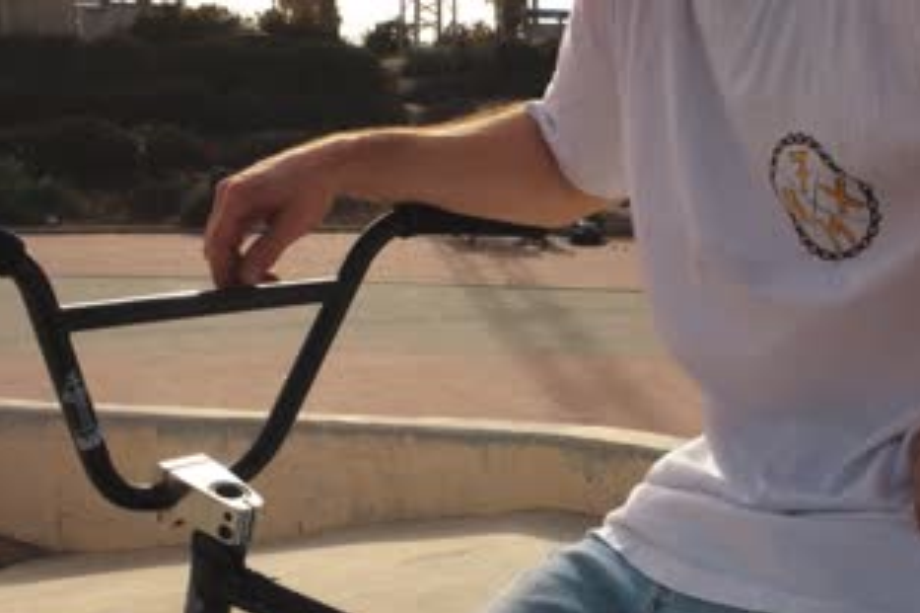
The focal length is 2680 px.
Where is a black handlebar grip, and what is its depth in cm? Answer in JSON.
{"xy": [460, 226], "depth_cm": 254.7}
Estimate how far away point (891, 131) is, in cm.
209.3
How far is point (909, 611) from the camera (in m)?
2.106
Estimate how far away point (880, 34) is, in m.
2.096
